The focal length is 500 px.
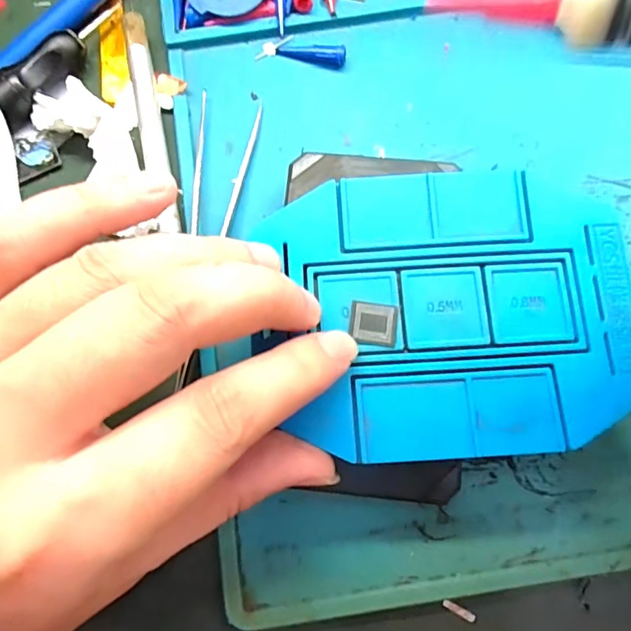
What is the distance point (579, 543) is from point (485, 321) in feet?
0.249

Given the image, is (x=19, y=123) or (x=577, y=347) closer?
(x=577, y=347)

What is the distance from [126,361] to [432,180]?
0.109 m

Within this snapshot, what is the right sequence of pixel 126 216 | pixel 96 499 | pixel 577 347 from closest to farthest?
pixel 96 499
pixel 126 216
pixel 577 347

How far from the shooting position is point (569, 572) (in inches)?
6.14

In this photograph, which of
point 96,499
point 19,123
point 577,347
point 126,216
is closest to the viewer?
point 96,499

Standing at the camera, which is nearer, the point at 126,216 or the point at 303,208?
the point at 126,216

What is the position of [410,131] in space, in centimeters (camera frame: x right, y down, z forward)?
(3.6, -7.0, 18.8)

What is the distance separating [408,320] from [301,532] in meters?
0.075

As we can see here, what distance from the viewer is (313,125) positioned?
18.8cm

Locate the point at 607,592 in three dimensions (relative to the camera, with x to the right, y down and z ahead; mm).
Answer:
(90, 85, 159)

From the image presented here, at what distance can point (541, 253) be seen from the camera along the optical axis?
15.6cm

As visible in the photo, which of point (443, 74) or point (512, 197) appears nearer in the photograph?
point (512, 197)

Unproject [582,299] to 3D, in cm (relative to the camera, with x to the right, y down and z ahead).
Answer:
(8.1, -0.5, 15.3)

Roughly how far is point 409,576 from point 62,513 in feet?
0.359

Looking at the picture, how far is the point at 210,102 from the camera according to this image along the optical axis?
188mm

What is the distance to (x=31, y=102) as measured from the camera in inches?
7.11

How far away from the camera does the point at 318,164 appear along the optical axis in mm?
171

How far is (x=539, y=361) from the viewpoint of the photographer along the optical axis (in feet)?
0.490

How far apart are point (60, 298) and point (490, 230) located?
0.123m

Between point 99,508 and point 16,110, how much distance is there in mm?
158

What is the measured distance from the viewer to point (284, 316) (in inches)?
5.02

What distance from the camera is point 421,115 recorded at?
18.9 centimetres
